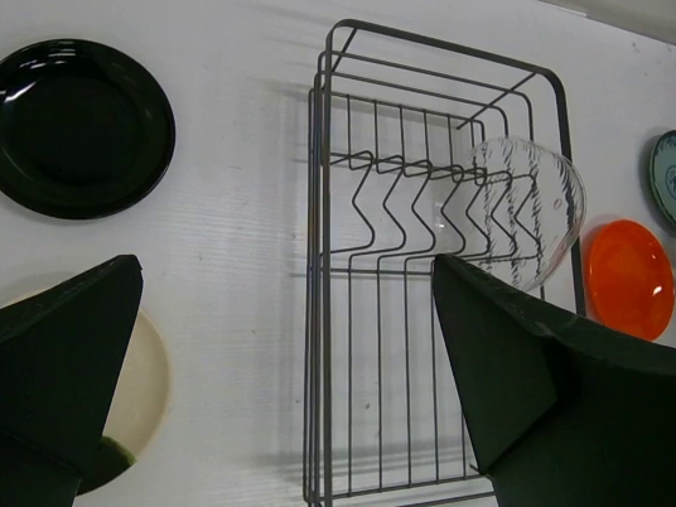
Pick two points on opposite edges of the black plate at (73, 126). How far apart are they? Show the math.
Real span ≈ 15.0 cm
Edges: (72, 39), (72, 220)
Apparent span = 220 - 39 = 181 px
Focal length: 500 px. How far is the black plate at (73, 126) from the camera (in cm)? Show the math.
Distance = focal length · real span / apparent span = 500 · 15.0 / 181 = 41.4 cm
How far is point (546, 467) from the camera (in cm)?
8.0
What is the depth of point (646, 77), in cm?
71.0
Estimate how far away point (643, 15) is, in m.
0.70
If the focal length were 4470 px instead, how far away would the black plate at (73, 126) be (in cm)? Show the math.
Distance = focal length · real span / apparent span = 4470 · 15.0 / 181 = 370.4 cm
